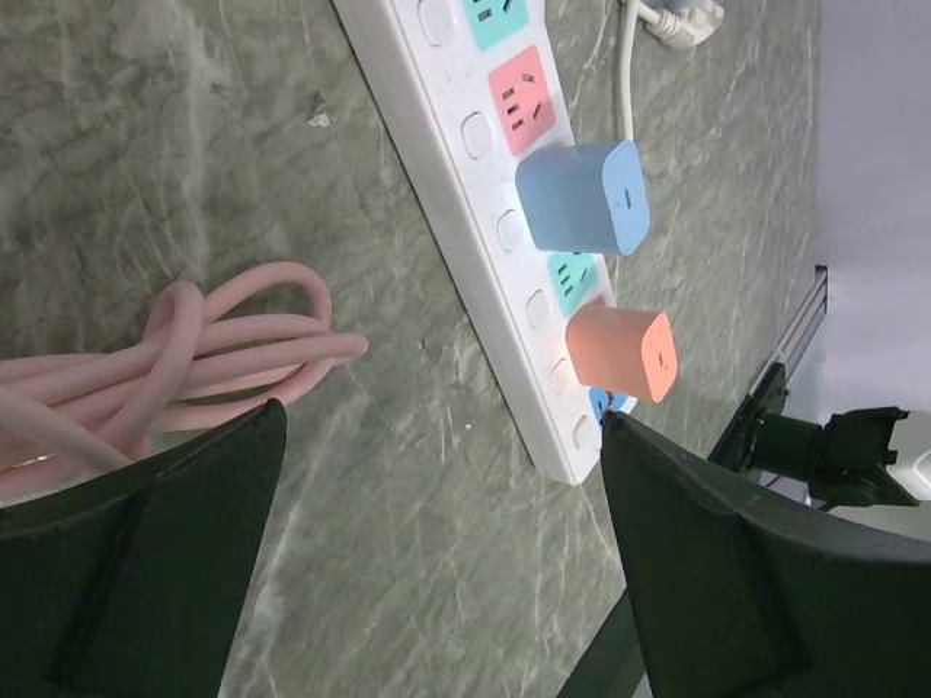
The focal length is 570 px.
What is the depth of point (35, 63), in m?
0.144
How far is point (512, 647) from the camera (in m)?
0.358
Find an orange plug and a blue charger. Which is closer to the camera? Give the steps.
Orange plug: at (621, 349), depth ≈ 26.4 cm
Blue charger: at (584, 192), depth ≈ 21.8 cm
Compare the depths: 21.8 < 26.4
Answer: blue charger
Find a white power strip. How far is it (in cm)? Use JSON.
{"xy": [460, 71], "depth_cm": 20.6}
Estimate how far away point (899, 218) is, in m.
0.657
